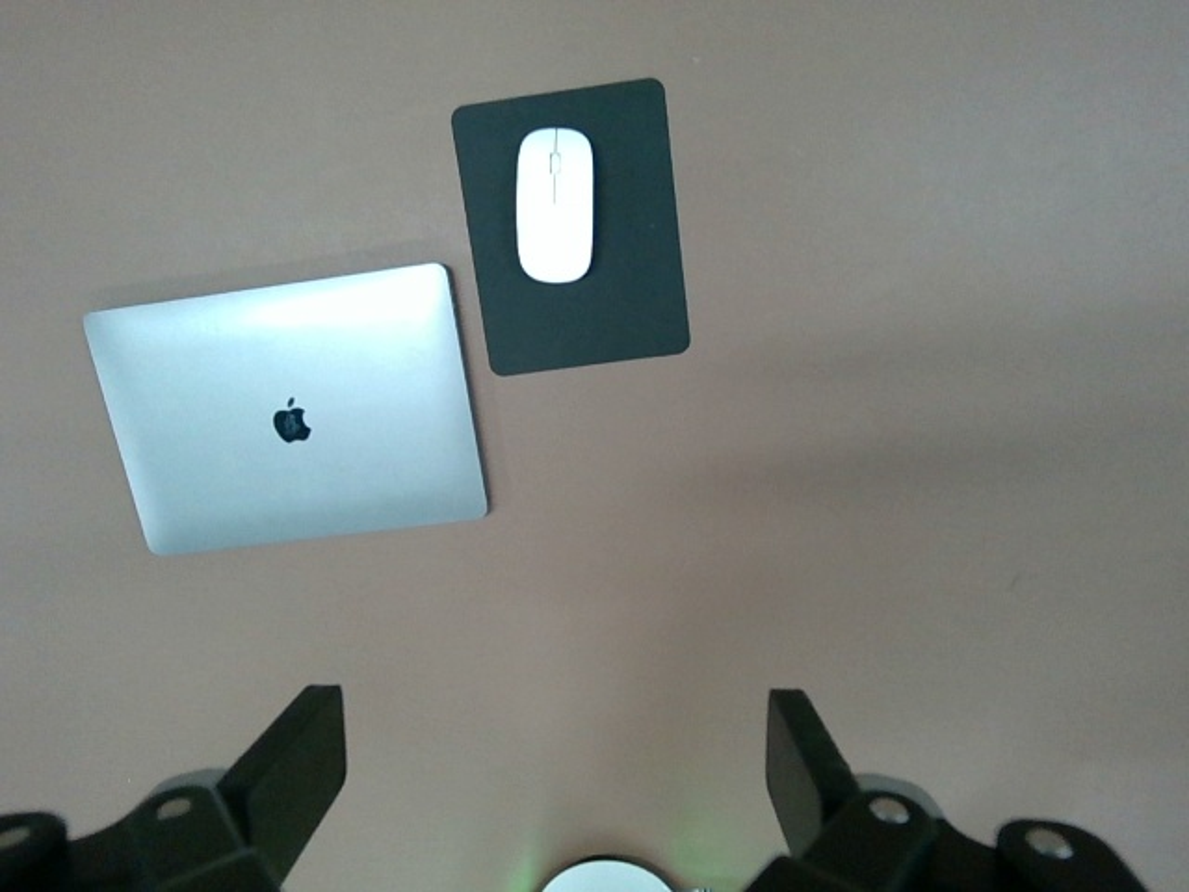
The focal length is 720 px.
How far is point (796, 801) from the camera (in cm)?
12.8
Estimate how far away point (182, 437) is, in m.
0.60
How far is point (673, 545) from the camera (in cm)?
62.5
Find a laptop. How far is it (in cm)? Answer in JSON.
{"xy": [283, 413], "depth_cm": 59.7}
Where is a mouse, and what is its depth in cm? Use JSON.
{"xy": [554, 162], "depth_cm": 53.3}
